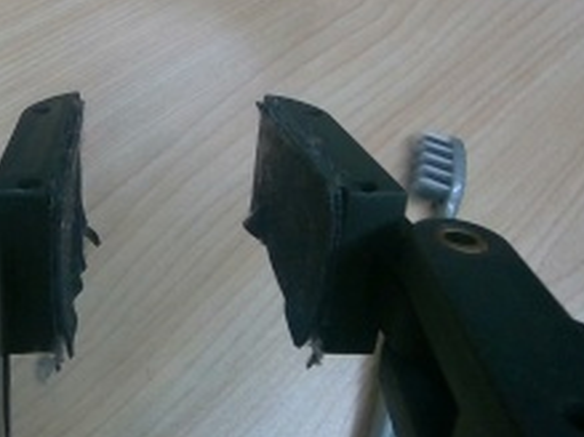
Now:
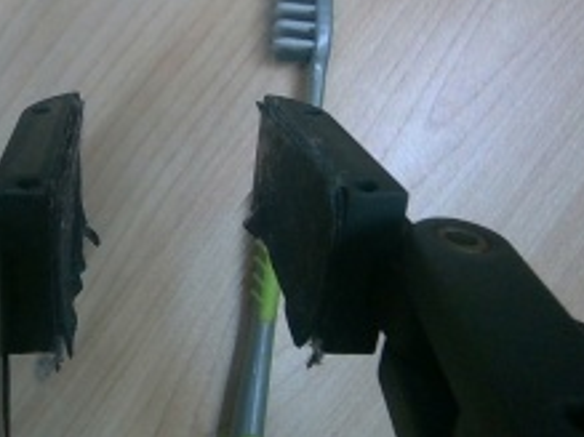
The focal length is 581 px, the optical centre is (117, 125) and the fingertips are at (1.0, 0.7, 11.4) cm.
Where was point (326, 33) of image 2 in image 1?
[460, 182]
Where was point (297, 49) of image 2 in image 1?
[436, 189]
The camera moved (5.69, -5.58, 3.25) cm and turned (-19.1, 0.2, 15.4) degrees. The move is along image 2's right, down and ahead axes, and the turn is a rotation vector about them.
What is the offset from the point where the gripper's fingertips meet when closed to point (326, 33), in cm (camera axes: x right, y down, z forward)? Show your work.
Same point in image 1: (460, 182)
Lens distortion: small
With the camera's turn undone = (460, 182) rotated by (19.1, -0.2, -15.4) degrees = (451, -111)
Shift in y = -111 - 33 = -144 px
Pixels from centre = -111 - 125 = -236 px
Depth = (focal length * move down - pixels from centre * move ahead) / shift = (581 * (-5.58) - (-236) * 3.25) / (-144) = (-3241.98 - (-767)) / (-144) = -2474.98 / (-144) = 17.2 cm
Right of the camera = (x - centre x) * depth / focal length = (326 - 117) * 17.2 / 581 = 6.2 cm
Down from the camera = (y - centre y) * depth / focal length = (33 - 125) * 17.2 / 581 = -2.7 cm
Offset = (right, down, depth) - fingertips = (6.2, -2.7, 17.2) - (1.0, 0.7, 11.4) = (5.2, -3.4, 5.8) cm
Between the fingers? no
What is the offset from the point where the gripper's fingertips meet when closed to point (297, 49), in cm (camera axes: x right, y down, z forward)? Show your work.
Same point in image 1: (436, 189)
Lens distortion: small
With the camera's turn undone = (436, 189) rotated by (19.1, -0.2, -15.4) degrees = (427, -97)
Shift in y = -97 - 49 = -146 px
Pixels from centre = -97 - 125 = -222 px
Depth = (focal length * move down - pixels from centre * move ahead) / shift = (581 * (-5.58) - (-222) * 3.25) / (-146) = (-3241.98 - (-721.5)) / (-146) = -2520.48 / (-146) = 17.3 cm
Right of the camera = (x - centre x) * depth / focal length = (297 - 117) * 17.3 / 581 = 5.4 cm
Down from the camera = (y - centre y) * depth / focal length = (49 - 125) * 17.3 / 581 = -2.3 cm
Offset = (right, down, depth) - fingertips = (5.4, -2.3, 17.3) - (1.0, 0.7, 11.4) = (4.4, -3.0, 5.9) cm
Between the fingers? no
